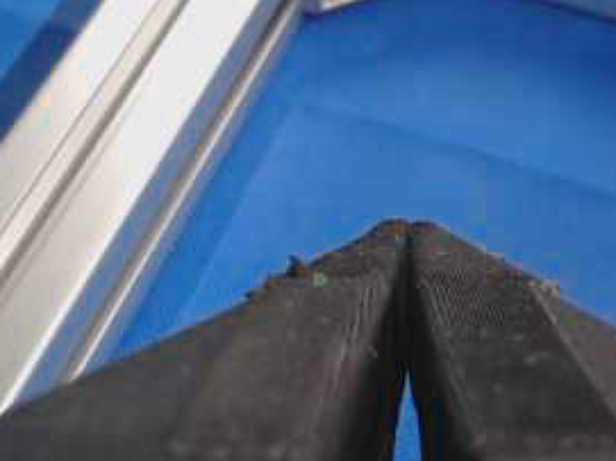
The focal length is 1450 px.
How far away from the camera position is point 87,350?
256 mm

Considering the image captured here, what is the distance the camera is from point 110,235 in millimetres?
251

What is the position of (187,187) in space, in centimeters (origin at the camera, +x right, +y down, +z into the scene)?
(-2.3, -0.8, 28.5)

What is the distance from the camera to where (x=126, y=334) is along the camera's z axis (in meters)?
0.273

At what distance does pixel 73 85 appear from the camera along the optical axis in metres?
0.274

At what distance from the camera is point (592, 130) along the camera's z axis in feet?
1.019

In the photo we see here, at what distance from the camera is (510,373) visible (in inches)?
3.46

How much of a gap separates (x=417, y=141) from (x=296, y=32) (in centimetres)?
4.2

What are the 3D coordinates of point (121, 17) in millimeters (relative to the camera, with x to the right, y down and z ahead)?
(-37, -42, 287)

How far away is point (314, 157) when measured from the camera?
303 mm

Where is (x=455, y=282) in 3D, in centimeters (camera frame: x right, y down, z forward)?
(1.2, 0.4, 11.6)

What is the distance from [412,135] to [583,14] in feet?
0.188

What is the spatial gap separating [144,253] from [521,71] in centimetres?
10.0

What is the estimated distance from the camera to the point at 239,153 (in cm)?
30.3

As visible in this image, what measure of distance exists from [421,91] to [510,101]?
0.020 m

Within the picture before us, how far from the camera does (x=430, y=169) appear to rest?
30.2cm

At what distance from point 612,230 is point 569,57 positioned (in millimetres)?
51
